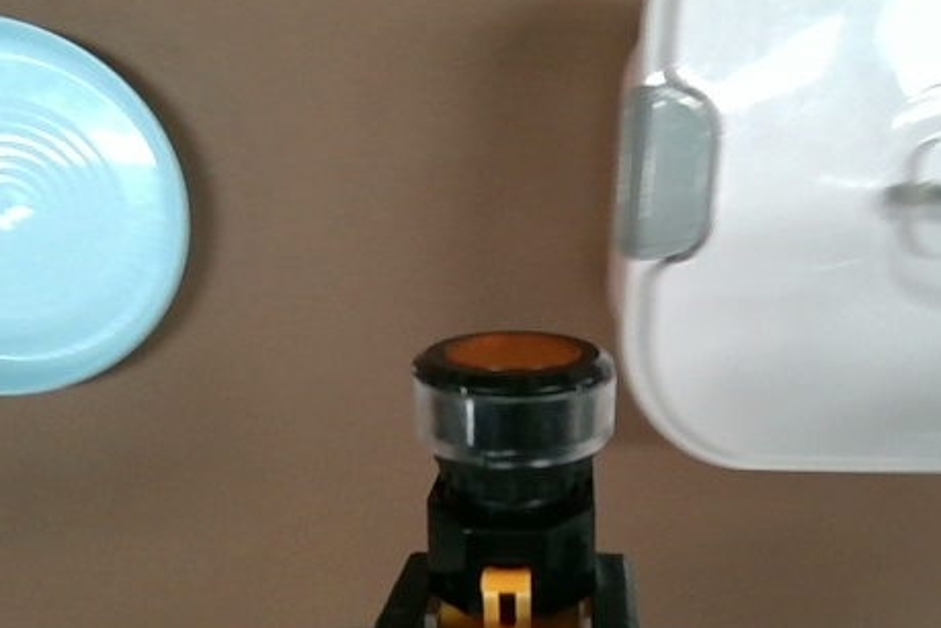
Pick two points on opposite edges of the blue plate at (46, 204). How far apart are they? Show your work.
Real size ≈ 17.7 cm
Edge pixels: (45, 31), (45, 388)
Size in the image = 388 - 31 = 357 px
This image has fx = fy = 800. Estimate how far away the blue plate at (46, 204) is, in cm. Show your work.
Distance from the camera = focal length · real size / size in the image = 800 · 17.7 / 357 = 39.7 cm
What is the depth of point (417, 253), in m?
0.443
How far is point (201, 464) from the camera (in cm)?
44.3
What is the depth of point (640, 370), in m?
0.317
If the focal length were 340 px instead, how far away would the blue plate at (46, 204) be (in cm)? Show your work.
Distance from the camera = focal length · real size / size in the image = 340 · 17.7 / 357 = 16.9 cm
